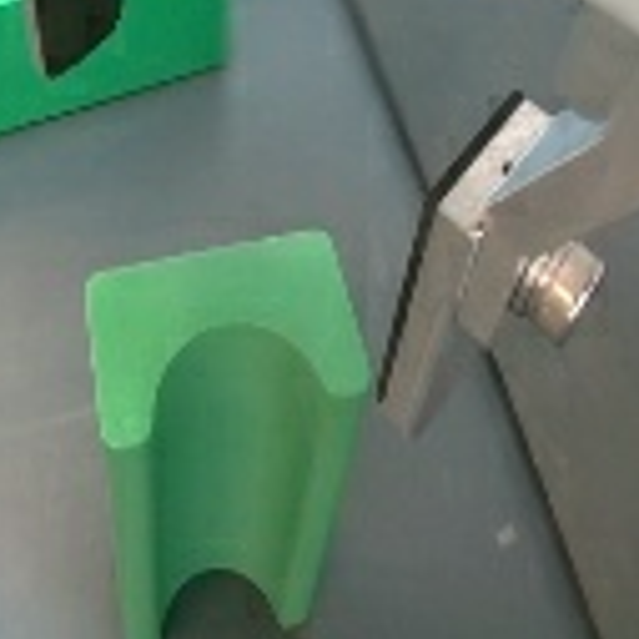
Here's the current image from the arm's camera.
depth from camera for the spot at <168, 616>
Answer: 24.4 centimetres
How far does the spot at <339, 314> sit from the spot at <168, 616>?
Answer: 10.9 centimetres
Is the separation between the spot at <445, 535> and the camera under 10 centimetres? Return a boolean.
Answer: false
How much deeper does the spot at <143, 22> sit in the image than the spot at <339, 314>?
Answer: 14.9 centimetres
